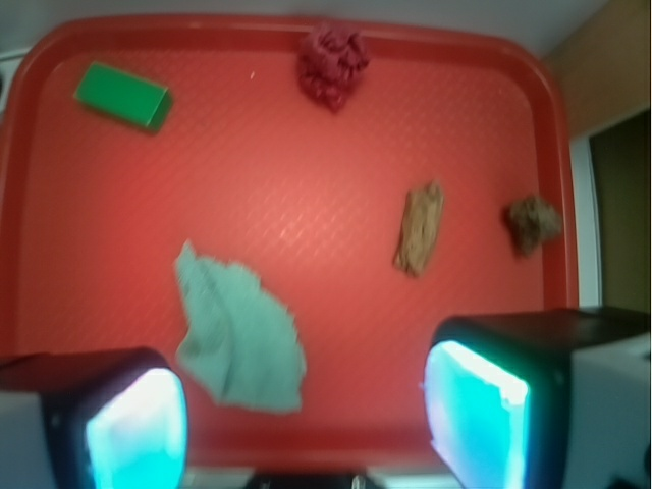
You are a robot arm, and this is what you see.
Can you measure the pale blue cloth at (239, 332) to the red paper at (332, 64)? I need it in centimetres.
About 17.7 centimetres, straight-line.
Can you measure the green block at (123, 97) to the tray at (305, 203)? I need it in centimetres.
About 14.4 centimetres, straight-line.
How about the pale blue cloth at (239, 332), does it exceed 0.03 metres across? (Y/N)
Y
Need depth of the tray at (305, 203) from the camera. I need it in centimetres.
About 23.3 centimetres from the camera.
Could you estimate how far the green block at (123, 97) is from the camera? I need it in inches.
8.7 inches from the camera.
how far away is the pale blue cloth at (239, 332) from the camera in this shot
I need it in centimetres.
About 21.0 centimetres from the camera.
